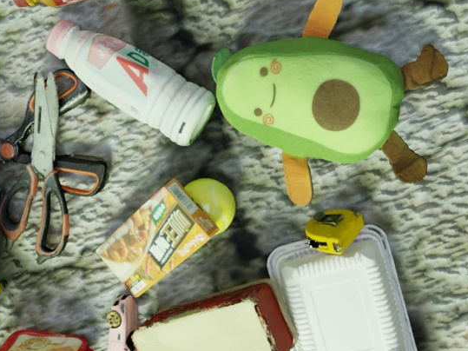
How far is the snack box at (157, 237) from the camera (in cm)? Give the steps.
Edge pixels: (116, 276), (197, 204)
Actual span ≈ 12.2 cm
Apparent span = √((197 - 116)² + (276 - 204)²) = 108 px
Focal length ≈ 800 px
Distance from the camera = focal length × actual span / apparent span = 800 × 12.2 / 108 = 90.4 cm
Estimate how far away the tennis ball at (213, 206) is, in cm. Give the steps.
Edge pixels: (193, 180), (227, 228)
Actual span ≈ 6.6 cm
Apparent span = √((227 - 193)² + (228 - 180)²) = 59 px
Distance from the camera = focal length × actual span / apparent span = 800 × 6.6 / 59 = 89.5 cm
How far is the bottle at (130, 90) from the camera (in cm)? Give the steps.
Edge pixels: (50, 31), (205, 125)
Actual span ≈ 20.1 cm
Apparent span = √((205 - 50)² + (125 - 31)²) = 181 px
Distance from the camera = focal length × actual span / apparent span = 800 × 20.1 / 181 = 88.8 cm
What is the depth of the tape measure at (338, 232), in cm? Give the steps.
Edge pixels: (305, 226), (364, 226)
Actual span ≈ 6.4 cm
Apparent span = 364 - 305 = 59 px
Distance from the camera = focal length × actual span / apparent span = 800 × 6.4 / 59 = 86.8 cm
